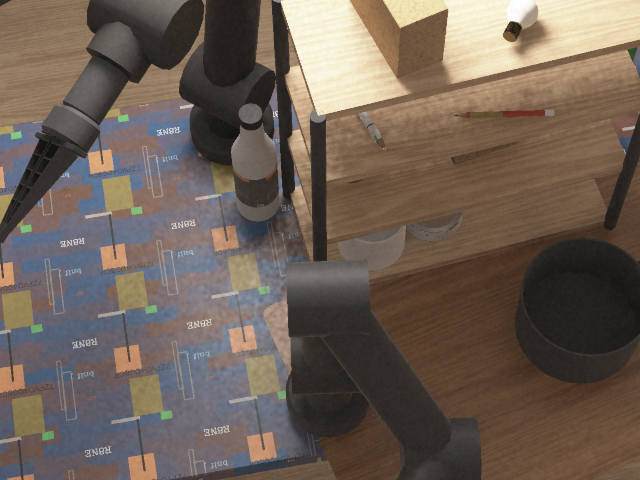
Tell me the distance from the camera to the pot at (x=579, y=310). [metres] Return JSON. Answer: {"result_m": 2.04}
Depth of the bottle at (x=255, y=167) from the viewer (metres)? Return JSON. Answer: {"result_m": 1.98}
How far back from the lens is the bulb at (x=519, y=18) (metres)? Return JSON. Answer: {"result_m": 1.67}
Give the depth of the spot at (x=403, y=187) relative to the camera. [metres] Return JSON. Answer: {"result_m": 1.94}
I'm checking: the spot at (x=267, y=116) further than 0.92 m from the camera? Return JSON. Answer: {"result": true}
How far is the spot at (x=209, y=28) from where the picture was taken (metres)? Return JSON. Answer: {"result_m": 1.96}
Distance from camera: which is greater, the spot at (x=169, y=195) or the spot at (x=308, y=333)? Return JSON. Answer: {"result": "spot at (x=169, y=195)"}
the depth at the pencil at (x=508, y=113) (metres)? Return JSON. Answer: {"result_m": 1.81}
